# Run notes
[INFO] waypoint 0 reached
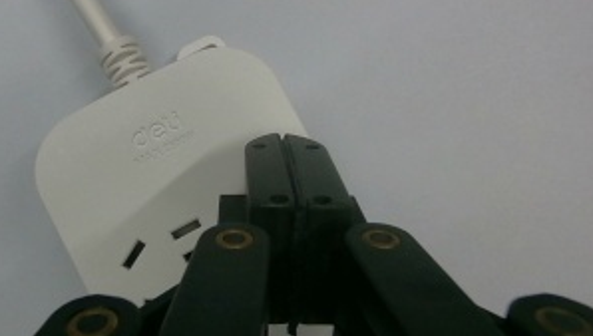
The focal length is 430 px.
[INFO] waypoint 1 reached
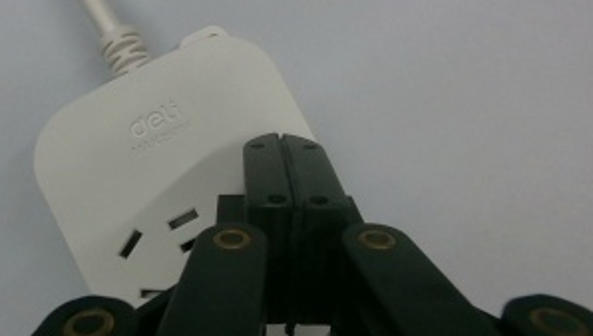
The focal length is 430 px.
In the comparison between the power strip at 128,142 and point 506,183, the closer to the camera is the power strip at 128,142.
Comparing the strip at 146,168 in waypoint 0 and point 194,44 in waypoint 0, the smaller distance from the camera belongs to the strip at 146,168 in waypoint 0.
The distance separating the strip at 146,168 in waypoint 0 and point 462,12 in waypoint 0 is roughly 12.5 cm.
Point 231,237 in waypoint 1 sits 7.8 cm from the camera.
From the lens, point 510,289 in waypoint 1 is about 14.6 cm away.
